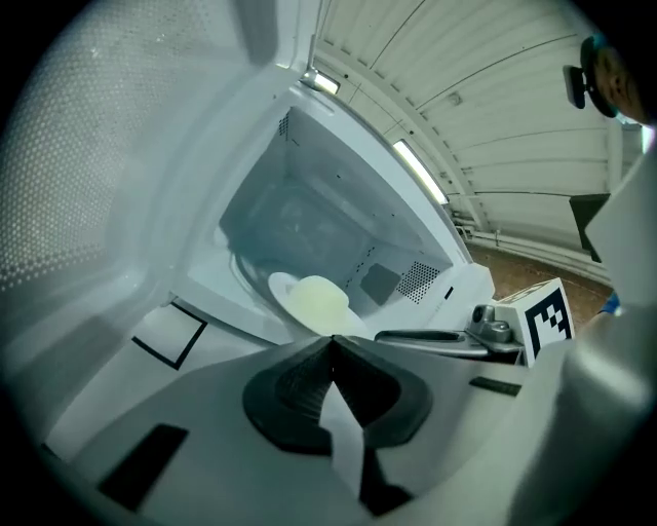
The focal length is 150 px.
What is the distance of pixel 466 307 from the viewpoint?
20.3 cm

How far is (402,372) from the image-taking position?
0.186 feet

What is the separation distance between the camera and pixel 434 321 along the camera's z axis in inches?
8.50

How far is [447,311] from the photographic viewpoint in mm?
212

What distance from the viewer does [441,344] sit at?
0.108 meters

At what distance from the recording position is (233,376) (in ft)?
0.171

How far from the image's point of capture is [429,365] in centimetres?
5.8

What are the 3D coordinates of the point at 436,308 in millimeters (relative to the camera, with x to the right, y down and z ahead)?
(171, 77, 217)

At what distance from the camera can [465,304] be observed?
0.204m

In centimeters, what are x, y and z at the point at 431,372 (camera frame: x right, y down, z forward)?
(4.4, 4.9, 5.2)

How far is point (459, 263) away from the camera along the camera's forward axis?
0.708 feet

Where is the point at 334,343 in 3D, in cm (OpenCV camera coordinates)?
(0.2, 5.7, 9.9)
